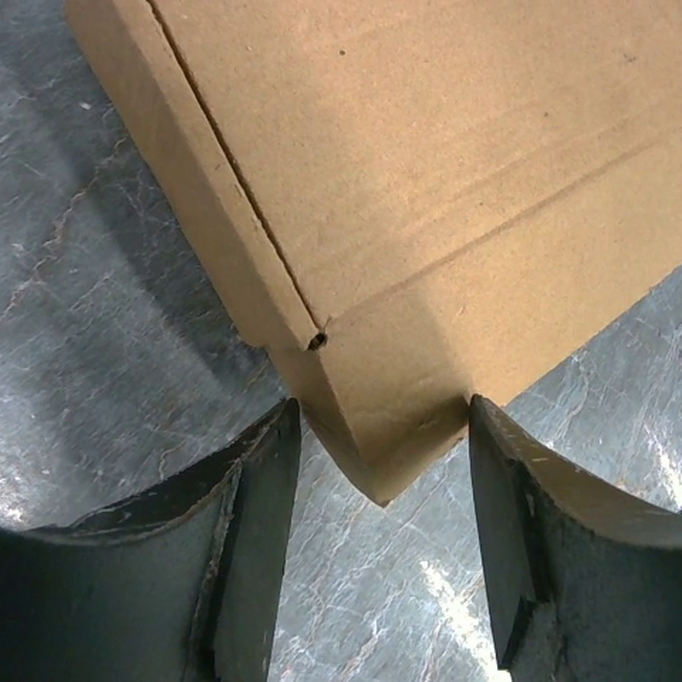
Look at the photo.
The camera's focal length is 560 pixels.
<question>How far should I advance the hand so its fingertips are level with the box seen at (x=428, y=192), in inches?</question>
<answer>1.0 in.</answer>
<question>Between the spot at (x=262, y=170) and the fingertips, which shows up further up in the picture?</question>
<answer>The spot at (x=262, y=170).</answer>
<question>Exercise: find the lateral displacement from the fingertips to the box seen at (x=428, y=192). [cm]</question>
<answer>Right by 1.1 cm.</answer>
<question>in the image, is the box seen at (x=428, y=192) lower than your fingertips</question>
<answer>No.</answer>
